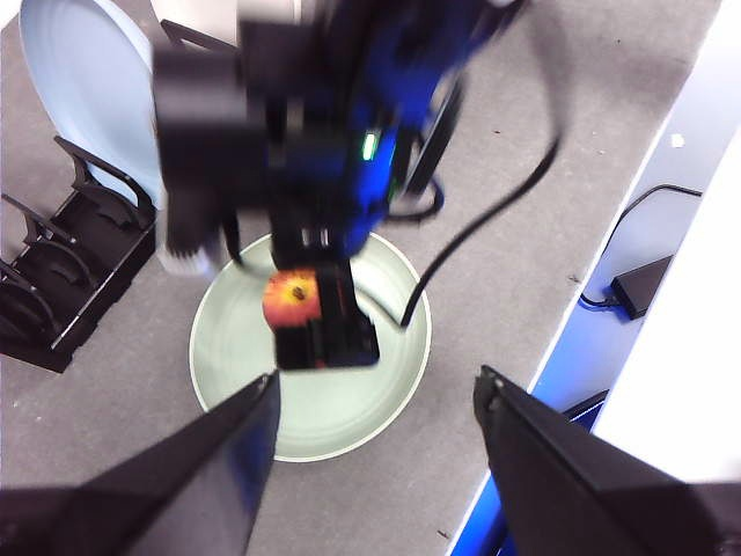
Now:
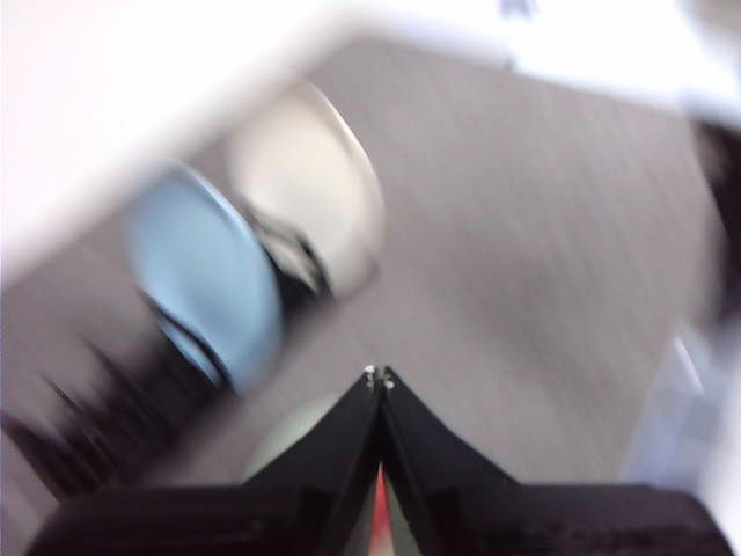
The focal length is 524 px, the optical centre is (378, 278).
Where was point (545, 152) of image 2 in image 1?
out of view
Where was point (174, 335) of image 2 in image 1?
[97, 173]
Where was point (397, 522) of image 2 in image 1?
on the gripper
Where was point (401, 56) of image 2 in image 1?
out of view
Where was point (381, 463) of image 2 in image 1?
on the gripper
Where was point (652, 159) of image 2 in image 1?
out of view
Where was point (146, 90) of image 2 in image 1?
out of view
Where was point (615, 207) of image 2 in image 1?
out of view
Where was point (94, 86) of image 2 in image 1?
out of view
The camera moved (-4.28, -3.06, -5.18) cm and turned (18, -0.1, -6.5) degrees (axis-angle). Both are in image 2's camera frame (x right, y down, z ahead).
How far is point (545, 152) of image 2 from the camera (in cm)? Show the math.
Match in image 1: out of view, so can't triangulate
Depth ≈ 76.7 cm
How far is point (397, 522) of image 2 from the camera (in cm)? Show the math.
Match in image 1: it moves with the camera, so can't triangulate
Depth ≈ 9.9 cm
